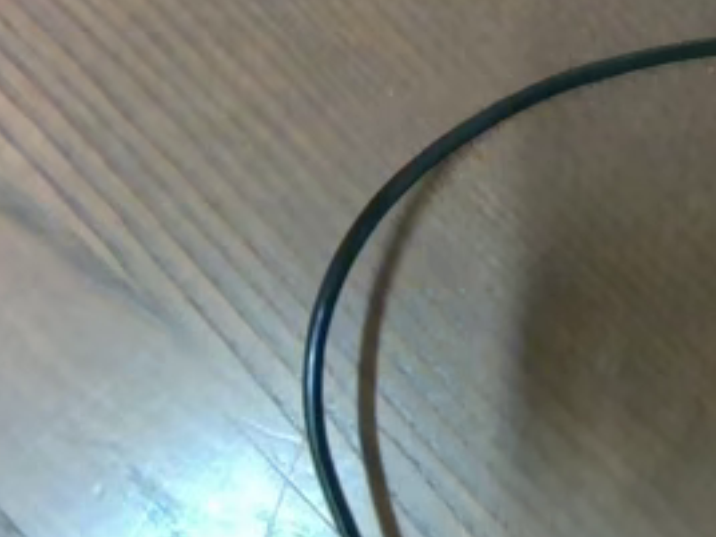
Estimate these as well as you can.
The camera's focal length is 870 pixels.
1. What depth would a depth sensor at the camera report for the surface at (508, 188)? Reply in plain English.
Somewhere near 23.1 centimetres.
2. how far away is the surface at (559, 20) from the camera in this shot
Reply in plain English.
I'd estimate 23.3 centimetres.
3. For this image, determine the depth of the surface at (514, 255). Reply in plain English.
That's 22.9 centimetres.
